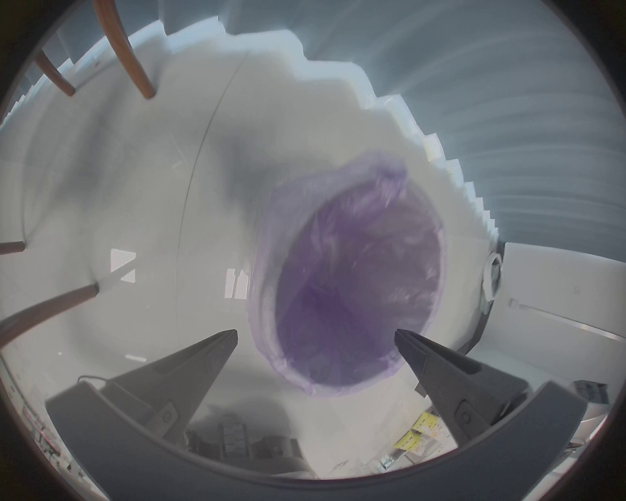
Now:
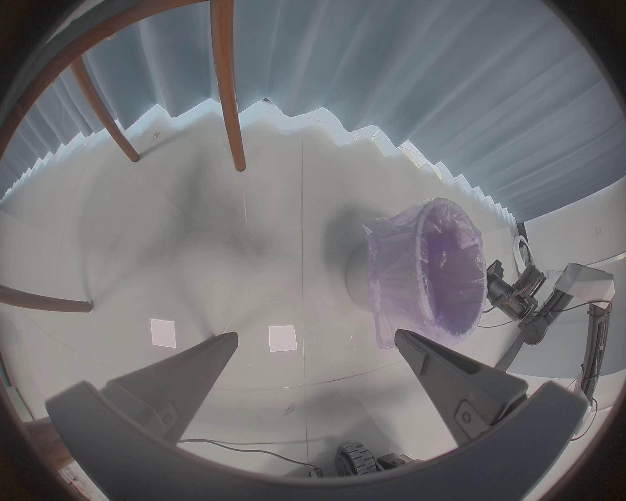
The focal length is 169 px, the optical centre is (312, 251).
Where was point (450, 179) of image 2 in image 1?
[441, 162]
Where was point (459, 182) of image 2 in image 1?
[451, 169]
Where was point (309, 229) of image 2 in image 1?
[202, 174]
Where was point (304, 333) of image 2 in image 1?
[176, 299]
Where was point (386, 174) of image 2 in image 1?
[349, 125]
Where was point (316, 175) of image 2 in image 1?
[238, 106]
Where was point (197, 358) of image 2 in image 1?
on the gripper
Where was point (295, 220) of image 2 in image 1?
[188, 161]
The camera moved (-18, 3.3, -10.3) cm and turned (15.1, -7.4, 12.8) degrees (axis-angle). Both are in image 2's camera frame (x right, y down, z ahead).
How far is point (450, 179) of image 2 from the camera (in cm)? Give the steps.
Same point in image 1: (441, 162)
Lens distortion: too large to triangulate
Depth by eye: about 69.6 cm
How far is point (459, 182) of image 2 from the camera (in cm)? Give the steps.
Same point in image 1: (451, 169)
Lens distortion: too large to triangulate
Depth by eye: about 72.9 cm
